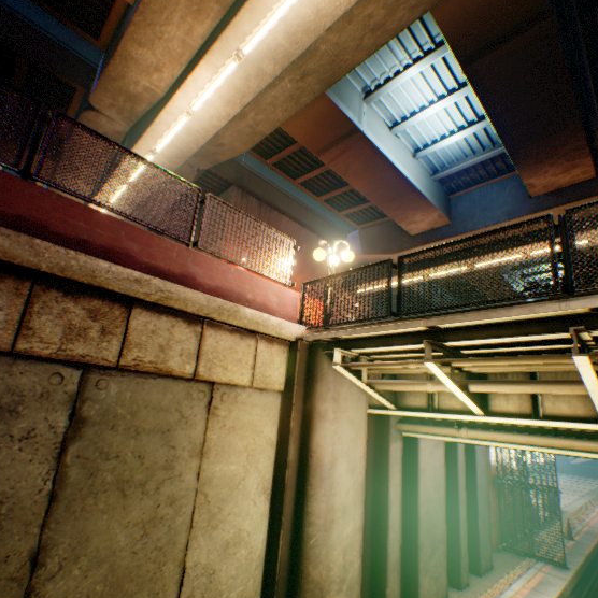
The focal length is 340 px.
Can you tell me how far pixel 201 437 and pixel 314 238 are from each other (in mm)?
16939

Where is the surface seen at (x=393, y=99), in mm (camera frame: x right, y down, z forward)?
(3344, -7023, 12503)

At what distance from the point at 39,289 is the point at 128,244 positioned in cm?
146

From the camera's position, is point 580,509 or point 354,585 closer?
point 354,585

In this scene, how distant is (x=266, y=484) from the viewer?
21.0 ft

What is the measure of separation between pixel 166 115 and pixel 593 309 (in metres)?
11.2

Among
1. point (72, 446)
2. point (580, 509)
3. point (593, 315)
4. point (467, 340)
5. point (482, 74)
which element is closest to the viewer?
point (593, 315)

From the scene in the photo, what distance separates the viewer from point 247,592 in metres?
5.77

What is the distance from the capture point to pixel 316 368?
7102 mm

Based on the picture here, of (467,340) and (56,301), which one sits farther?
(467,340)

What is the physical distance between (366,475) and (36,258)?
751 cm

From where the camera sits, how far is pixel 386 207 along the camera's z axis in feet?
52.6

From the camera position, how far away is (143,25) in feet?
28.5

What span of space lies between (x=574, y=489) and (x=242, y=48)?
3953cm

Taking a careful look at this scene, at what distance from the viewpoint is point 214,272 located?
6.63m

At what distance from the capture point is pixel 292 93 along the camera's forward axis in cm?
1000

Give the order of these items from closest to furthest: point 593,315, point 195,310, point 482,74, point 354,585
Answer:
1. point 593,315
2. point 195,310
3. point 354,585
4. point 482,74

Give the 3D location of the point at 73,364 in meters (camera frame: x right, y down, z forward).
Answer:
(-3.03, 0.89, 4.67)

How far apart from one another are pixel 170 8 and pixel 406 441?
475 inches

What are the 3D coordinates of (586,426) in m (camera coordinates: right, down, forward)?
(4.47, 1.99, 5.15)

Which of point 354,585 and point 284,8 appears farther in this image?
point 284,8

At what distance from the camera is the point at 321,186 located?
713 inches

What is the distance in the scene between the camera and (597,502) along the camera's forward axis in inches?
937
